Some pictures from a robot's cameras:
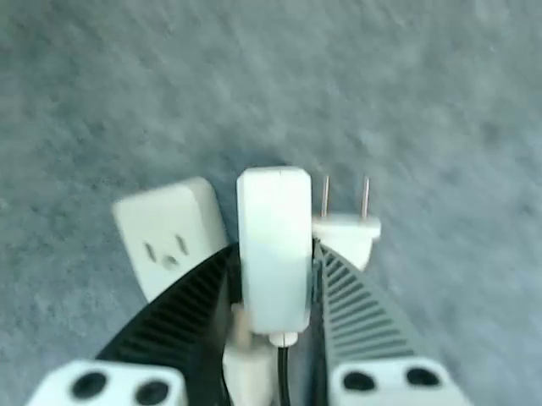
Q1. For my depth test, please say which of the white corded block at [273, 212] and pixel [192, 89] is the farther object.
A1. Pixel [192, 89].

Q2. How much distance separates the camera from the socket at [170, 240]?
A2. Roughly 13.8 centimeters.

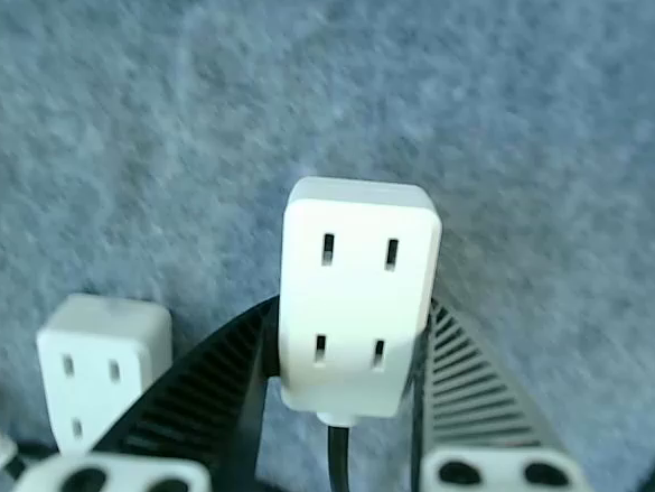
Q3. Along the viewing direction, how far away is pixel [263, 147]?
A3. Roughly 13.4 centimeters.

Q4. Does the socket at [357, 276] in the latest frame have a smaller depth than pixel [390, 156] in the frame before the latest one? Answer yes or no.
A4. Yes.

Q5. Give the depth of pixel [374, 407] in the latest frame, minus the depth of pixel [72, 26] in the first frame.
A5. -3.0 centimeters.

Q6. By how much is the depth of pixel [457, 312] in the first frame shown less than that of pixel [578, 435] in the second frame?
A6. 3.0 centimeters.

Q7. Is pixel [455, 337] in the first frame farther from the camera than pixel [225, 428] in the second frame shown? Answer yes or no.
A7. Yes.

